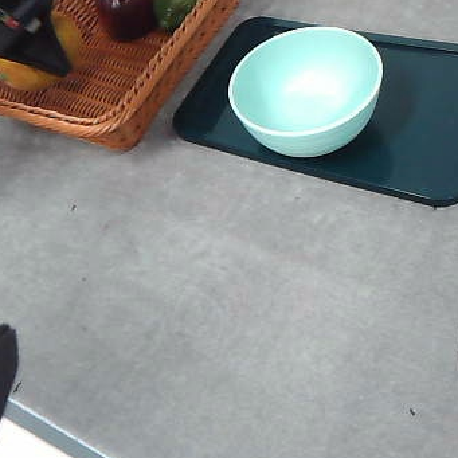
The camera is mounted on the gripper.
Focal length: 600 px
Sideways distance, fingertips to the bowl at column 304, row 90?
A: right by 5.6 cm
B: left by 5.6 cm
A
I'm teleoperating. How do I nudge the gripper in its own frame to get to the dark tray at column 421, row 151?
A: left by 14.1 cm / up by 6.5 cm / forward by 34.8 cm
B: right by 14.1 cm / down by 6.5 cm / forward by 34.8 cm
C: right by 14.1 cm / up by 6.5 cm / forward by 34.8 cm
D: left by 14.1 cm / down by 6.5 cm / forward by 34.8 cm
B
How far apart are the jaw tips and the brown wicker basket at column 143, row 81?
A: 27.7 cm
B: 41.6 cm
B
